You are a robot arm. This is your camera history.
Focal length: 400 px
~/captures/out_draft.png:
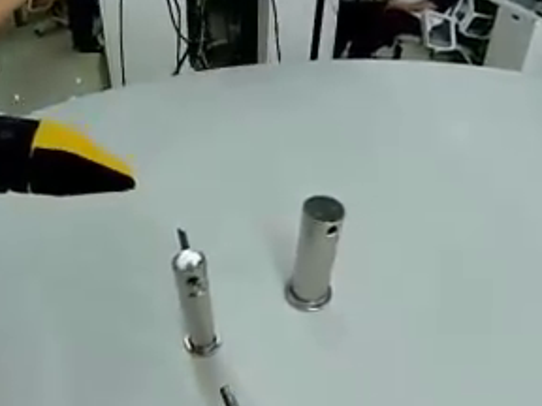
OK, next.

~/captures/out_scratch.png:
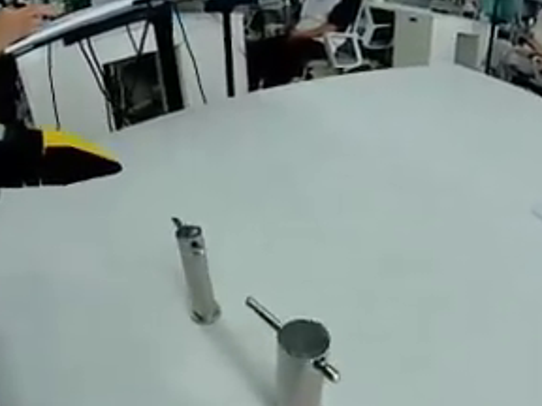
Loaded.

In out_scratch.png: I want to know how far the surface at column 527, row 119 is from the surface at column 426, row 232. About 0.493 meters
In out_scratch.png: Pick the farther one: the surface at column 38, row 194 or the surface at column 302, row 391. The surface at column 38, row 194
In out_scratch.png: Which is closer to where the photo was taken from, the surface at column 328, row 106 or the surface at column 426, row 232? The surface at column 426, row 232
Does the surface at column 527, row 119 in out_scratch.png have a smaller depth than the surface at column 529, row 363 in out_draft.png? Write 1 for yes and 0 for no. 0
